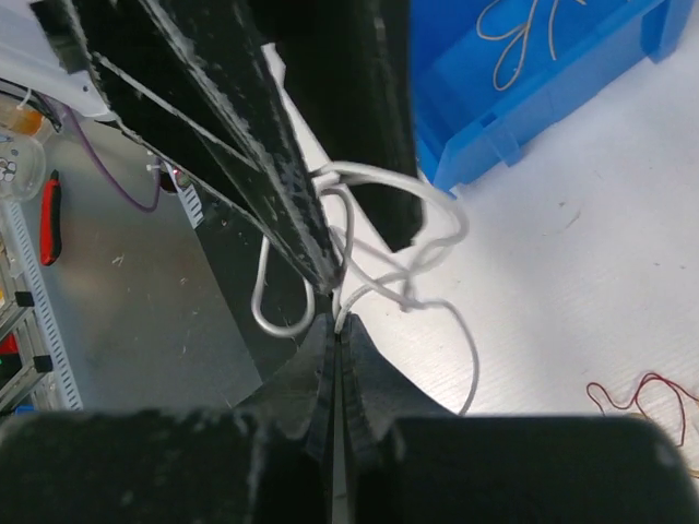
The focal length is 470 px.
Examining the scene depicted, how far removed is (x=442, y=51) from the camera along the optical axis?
462 mm

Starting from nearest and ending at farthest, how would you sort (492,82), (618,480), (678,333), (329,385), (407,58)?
1. (618,480)
2. (329,385)
3. (407,58)
4. (678,333)
5. (492,82)

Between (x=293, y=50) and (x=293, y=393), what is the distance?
0.330 feet

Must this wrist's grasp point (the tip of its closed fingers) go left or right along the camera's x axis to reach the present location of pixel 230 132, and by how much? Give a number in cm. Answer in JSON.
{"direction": "left", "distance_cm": 2.8}

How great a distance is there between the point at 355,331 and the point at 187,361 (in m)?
0.54

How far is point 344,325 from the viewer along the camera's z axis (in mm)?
127

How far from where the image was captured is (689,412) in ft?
1.16

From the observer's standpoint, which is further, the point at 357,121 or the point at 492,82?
the point at 492,82

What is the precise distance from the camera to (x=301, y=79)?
0.14 m

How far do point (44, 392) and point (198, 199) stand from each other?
449 mm

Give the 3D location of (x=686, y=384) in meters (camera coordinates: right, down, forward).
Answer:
(0.255, 0.093, 0.356)

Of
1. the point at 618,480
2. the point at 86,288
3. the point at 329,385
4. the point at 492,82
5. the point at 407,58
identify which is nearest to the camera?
the point at 618,480

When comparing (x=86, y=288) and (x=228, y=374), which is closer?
(x=228, y=374)

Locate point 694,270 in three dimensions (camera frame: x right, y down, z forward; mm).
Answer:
(262, 6, 359)

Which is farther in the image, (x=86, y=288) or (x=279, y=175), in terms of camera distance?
(x=86, y=288)

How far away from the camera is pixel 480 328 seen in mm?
433

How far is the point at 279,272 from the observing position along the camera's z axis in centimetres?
54.5

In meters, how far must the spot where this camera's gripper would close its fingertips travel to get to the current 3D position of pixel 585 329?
0.32

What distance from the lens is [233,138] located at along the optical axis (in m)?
0.12

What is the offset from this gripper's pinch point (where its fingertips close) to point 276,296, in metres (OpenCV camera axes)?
(-0.081, 0.021, 0.396)

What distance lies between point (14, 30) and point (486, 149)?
0.42 m

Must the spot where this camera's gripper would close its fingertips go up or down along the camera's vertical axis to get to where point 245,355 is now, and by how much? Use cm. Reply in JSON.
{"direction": "down", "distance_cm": 9.3}

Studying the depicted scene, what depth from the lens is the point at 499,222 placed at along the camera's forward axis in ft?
1.42

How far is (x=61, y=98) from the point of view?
0.47 meters

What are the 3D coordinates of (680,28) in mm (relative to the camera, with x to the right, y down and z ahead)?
(245, -173, 350)

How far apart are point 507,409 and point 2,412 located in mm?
830

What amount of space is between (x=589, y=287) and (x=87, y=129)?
0.76m
